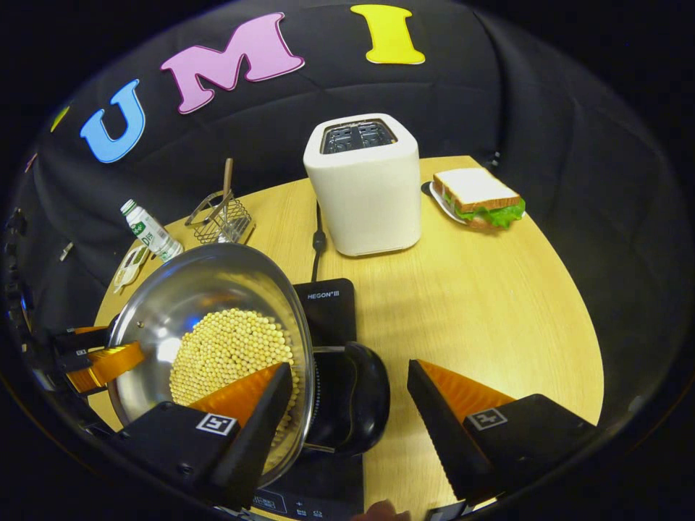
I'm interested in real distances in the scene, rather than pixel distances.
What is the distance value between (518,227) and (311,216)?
1.201ft

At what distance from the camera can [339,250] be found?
1.075ft

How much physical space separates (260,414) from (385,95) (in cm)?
72.5

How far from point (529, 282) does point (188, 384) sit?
1.442 ft

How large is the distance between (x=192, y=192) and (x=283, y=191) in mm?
398

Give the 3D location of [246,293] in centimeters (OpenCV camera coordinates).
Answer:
(-10.7, 3.9, 22.8)

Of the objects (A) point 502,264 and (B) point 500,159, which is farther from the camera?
(B) point 500,159

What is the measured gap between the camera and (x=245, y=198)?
558mm

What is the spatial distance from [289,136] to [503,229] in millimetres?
589

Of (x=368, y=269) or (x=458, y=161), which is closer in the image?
(x=368, y=269)

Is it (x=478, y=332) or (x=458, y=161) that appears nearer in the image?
(x=478, y=332)

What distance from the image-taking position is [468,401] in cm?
8.0

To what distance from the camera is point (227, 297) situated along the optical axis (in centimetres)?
23.9

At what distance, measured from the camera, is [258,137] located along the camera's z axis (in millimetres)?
543

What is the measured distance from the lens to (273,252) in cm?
38.7

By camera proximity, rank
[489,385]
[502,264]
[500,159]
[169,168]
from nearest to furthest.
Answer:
1. [489,385]
2. [502,264]
3. [169,168]
4. [500,159]

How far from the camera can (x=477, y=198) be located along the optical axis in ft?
0.920

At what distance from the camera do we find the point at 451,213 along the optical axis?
12.82 inches

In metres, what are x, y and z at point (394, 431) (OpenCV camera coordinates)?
(0.046, 0.190, 0.166)

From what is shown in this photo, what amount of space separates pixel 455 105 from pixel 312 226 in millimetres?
610

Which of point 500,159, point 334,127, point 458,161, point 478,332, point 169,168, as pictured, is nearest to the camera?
point 478,332

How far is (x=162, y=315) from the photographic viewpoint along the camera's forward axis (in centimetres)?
22.0

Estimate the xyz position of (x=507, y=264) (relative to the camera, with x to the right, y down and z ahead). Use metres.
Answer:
(0.216, 0.005, 0.260)
